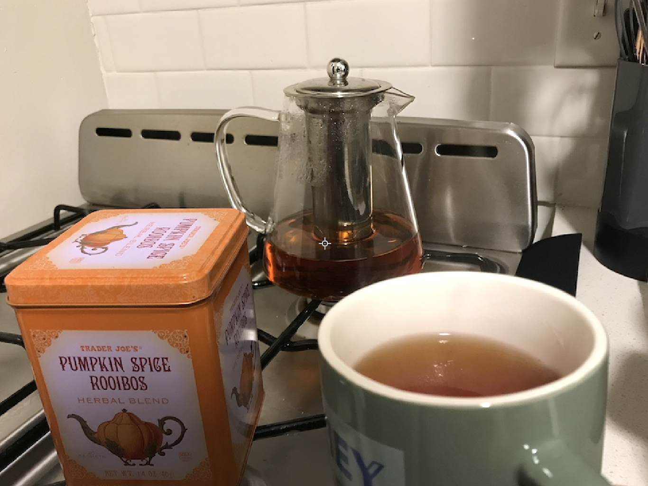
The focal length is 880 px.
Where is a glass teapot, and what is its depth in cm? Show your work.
Pixel: (335, 186)
Opposite edges: (331, 60), (337, 299)
Apparent size = √((337 − 331)² + (299 − 60)²) = 239 px
Physical size ≈ 15.4 cm
Distance = focal length × physical size / apparent size = 880 × 15.4 / 239 = 56.7 cm
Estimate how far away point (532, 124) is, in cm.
70.7
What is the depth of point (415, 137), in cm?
65.5
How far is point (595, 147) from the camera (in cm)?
69.5
